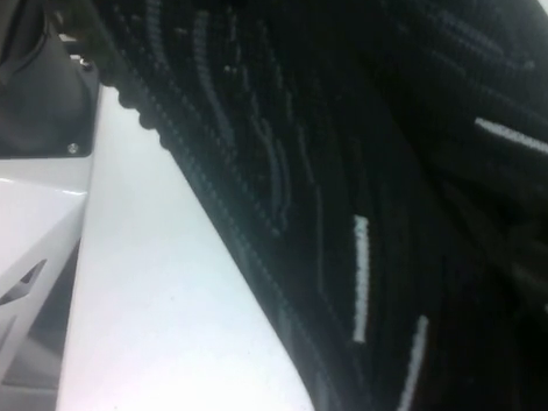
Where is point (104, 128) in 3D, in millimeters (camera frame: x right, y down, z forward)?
(-121, -55, 501)

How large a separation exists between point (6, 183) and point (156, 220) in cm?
10.7

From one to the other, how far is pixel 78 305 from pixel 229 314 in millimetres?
97

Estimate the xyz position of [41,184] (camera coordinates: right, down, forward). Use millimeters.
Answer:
(-157, -14, 477)

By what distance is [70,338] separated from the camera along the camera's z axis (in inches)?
17.14

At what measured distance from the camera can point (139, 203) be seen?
0.472 metres

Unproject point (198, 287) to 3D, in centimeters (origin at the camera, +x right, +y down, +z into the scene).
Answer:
(-4.7, 5.1, 44.1)

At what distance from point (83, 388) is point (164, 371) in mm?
49

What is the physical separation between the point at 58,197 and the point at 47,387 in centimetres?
12.2

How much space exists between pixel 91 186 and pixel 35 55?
0.344 ft

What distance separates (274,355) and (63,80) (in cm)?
21.5

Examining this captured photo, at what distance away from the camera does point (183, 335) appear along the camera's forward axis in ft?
1.405

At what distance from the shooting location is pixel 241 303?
43.3 centimetres

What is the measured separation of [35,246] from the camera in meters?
0.459

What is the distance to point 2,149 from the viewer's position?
1.561 ft

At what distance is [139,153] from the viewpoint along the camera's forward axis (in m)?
0.489

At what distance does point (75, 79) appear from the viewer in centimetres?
46.1

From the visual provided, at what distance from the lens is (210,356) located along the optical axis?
1.381 ft
